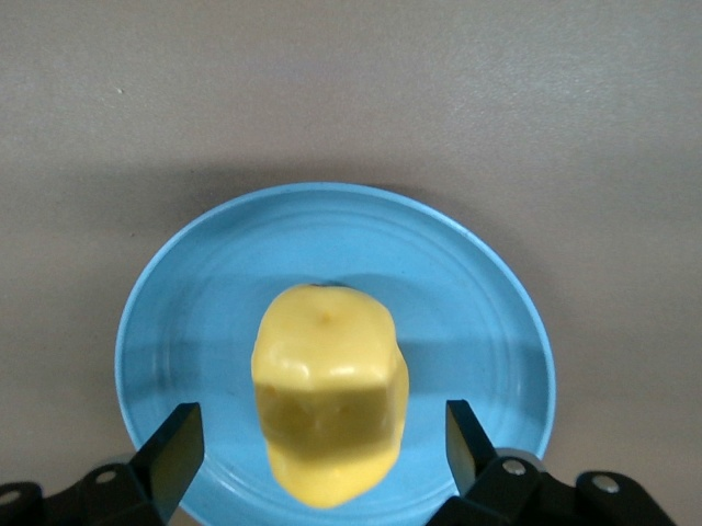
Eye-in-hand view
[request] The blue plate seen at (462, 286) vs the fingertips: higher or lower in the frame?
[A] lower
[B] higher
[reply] [B] higher
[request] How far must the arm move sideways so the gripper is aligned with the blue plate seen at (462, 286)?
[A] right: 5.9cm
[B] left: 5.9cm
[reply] [A] right: 5.9cm
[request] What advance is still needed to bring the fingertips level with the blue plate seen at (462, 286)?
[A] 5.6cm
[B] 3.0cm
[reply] [B] 3.0cm
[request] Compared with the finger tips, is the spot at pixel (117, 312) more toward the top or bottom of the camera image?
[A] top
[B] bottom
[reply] [A] top
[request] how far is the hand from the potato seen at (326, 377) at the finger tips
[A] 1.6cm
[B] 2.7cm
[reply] [A] 1.6cm
